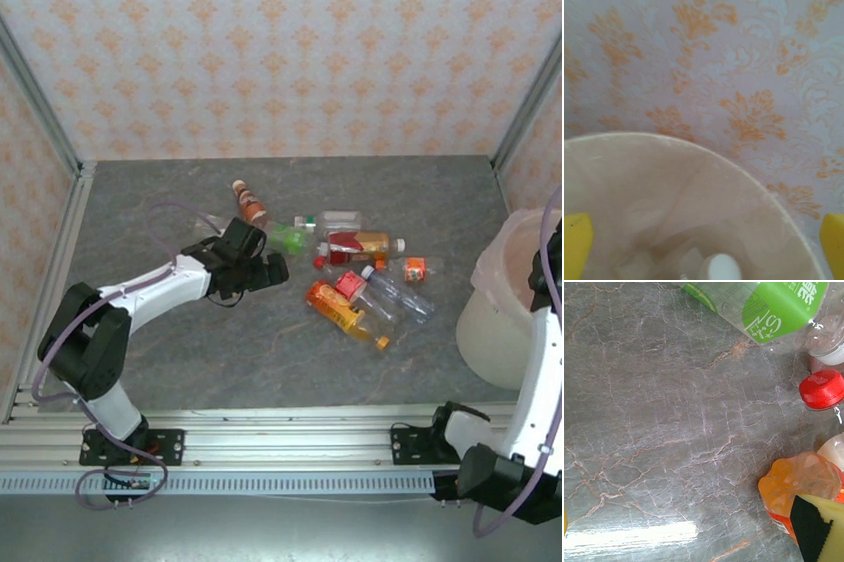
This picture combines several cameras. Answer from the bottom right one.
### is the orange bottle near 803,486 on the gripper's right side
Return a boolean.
True

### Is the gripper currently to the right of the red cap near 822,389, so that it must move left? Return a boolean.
False

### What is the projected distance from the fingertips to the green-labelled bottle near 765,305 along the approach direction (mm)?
85

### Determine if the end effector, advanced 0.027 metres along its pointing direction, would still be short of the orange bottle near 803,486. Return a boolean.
True

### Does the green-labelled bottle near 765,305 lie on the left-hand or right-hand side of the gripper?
right

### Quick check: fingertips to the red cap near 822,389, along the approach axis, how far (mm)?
93

